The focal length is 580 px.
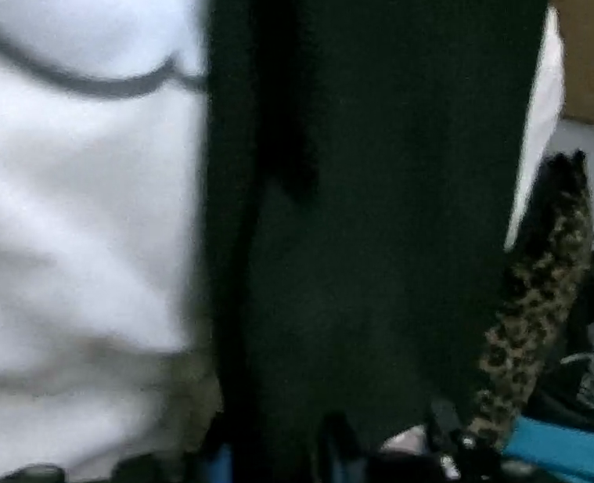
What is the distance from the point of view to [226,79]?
13.7 centimetres

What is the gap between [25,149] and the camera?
0.306 ft

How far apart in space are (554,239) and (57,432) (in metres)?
0.45

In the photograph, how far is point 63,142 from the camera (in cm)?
9.9

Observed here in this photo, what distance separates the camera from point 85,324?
113mm

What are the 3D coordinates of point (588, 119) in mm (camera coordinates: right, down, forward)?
(307, -132, 544)

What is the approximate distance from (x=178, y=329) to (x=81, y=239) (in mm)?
40

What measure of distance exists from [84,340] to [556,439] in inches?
23.57

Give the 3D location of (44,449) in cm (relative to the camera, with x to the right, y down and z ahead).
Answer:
(-5.7, 4.6, 11.4)

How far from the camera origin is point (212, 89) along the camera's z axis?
0.443ft

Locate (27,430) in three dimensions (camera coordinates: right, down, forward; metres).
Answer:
(-0.059, 0.041, 0.110)

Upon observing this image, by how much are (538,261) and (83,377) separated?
16.42 inches

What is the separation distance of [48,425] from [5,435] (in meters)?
0.01

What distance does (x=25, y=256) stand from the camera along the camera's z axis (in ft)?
0.32

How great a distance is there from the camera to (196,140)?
13.1 cm

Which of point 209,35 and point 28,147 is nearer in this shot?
point 28,147

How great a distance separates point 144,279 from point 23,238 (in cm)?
3.5

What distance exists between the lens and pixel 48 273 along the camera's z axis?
0.10 metres

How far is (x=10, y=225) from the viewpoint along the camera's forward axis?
93 mm
